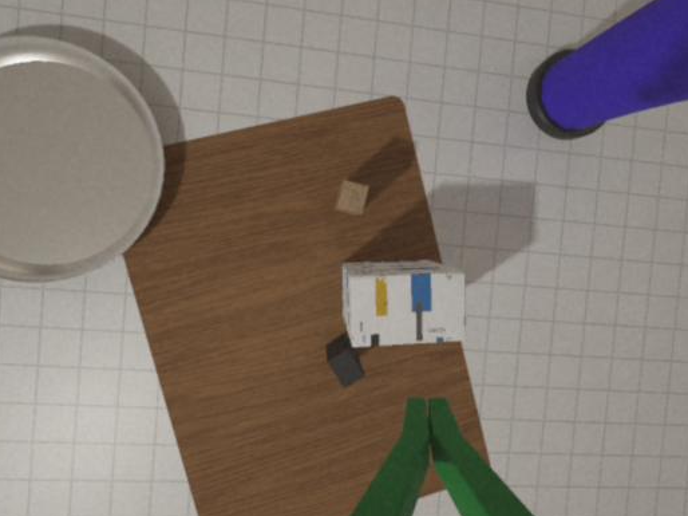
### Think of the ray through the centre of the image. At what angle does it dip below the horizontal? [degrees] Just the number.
85

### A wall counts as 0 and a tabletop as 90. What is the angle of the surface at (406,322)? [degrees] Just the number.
90

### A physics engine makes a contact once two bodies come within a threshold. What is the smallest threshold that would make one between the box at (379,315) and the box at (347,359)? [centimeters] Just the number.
1.7

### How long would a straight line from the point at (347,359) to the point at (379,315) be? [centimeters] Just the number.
8.7

